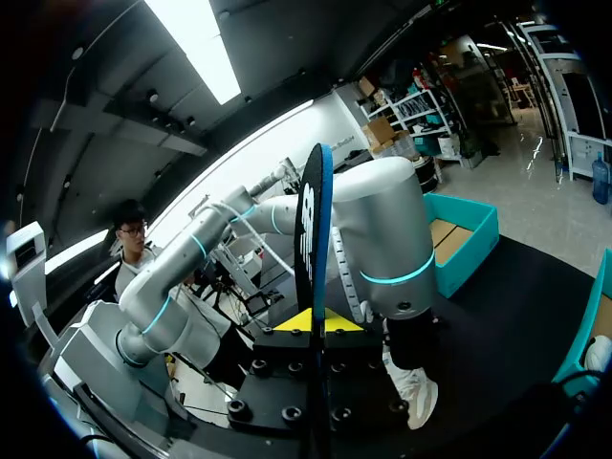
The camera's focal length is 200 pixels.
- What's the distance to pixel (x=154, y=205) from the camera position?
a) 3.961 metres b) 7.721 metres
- a) 3.961 metres
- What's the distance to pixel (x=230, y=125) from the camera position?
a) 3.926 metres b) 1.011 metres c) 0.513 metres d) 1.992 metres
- a) 3.926 metres
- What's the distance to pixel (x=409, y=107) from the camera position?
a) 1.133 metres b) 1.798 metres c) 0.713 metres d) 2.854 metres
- d) 2.854 metres
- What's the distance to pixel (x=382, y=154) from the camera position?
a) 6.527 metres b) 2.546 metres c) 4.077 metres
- b) 2.546 metres
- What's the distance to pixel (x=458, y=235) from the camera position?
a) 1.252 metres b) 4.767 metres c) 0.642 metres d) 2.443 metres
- c) 0.642 metres
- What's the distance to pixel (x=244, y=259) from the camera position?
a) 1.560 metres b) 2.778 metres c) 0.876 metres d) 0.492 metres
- b) 2.778 metres
